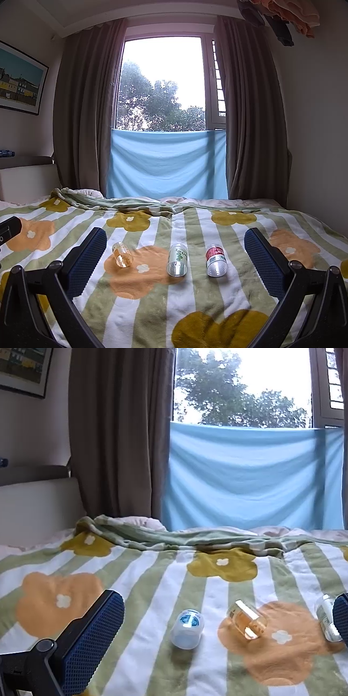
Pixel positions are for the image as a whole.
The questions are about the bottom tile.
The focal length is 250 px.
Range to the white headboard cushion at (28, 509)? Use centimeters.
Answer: Approx. 96.0 cm.
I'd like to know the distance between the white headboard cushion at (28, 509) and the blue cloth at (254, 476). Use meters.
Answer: Approx. 1.179 m.
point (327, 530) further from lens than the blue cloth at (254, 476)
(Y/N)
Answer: N.
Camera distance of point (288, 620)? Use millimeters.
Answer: Approx. 515 mm.
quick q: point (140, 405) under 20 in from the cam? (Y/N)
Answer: N.
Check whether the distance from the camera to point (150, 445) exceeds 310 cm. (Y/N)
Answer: N.
